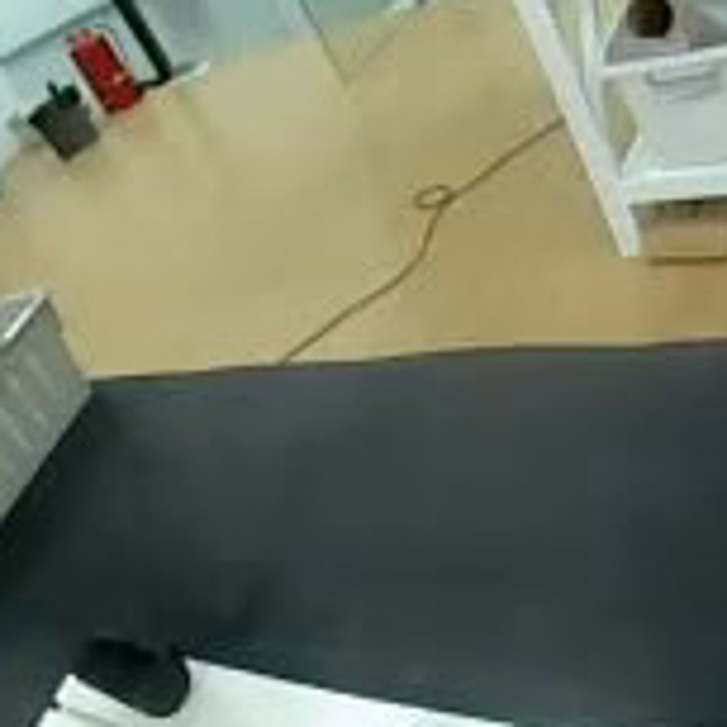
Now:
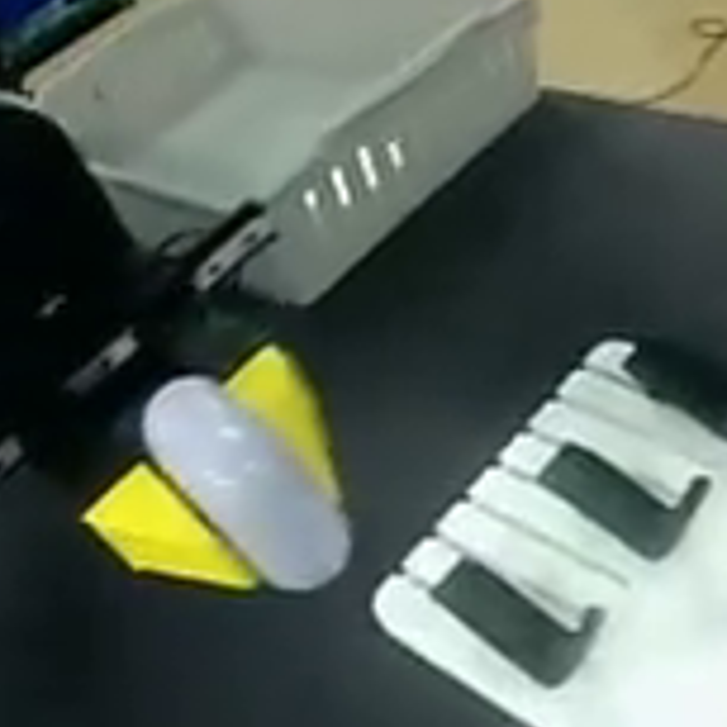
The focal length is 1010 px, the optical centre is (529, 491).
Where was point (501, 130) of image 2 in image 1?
[58, 437]
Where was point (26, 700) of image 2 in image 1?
out of view
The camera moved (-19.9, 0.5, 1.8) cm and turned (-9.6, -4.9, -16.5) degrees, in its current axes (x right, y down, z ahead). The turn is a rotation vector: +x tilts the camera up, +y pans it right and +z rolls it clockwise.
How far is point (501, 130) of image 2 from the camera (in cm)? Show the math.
Match in image 1: (58, 437)
Lens distortion: too large to triangulate
Depth by eye ≈ 57.6 cm
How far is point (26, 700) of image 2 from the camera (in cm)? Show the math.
Match in image 1: out of view, so can't triangulate
Depth by eye ≈ 39.1 cm
